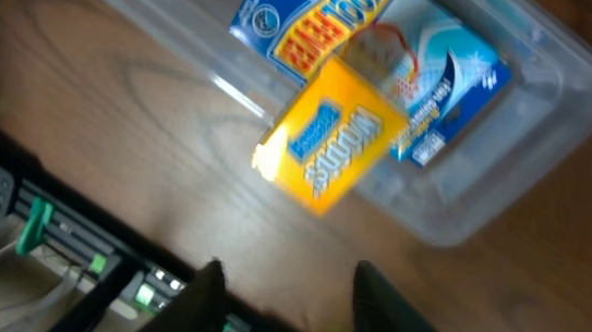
width of the yellow box @ [334, 133] (inches)? Reply in plain English.
2.1 in or so.
Which is the closer of the two, the blue Kool box @ [347, 9] or the yellow box @ [334, 133]? Reply in plain English.
The yellow box is closer to the camera.
